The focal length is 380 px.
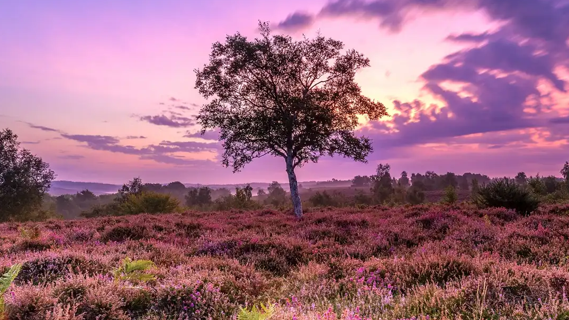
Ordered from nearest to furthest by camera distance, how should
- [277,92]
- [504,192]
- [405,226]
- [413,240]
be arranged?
1. [413,240]
2. [405,226]
3. [504,192]
4. [277,92]

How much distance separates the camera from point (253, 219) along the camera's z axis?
17.7 metres

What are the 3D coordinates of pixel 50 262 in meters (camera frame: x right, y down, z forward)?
(-4.55, 2.06, 7.82)

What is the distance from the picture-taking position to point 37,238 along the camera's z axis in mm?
11675

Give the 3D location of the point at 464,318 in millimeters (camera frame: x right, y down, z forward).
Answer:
(2462, 2150, 4696)

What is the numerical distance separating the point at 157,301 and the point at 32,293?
1571mm

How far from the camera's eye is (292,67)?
19.7 metres

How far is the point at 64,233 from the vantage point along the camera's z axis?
14009 mm

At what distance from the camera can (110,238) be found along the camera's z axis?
41.3 ft

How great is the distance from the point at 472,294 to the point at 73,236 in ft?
40.3

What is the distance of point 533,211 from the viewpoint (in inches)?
581

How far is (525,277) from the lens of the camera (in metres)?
5.65

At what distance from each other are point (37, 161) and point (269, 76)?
45.9 m

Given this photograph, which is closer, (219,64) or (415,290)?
(415,290)

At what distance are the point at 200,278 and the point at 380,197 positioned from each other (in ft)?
199

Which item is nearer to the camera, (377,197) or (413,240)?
(413,240)

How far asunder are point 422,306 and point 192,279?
149 inches

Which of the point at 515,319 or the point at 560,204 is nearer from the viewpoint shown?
the point at 515,319

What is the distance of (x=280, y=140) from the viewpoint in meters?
19.7

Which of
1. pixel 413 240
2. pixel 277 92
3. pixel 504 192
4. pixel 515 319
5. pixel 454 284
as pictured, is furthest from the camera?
pixel 277 92

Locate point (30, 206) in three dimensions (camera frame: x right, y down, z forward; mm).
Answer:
(-31641, 6289, 51272)

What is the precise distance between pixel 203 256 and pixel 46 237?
614 centimetres

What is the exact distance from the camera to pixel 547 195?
2572 cm
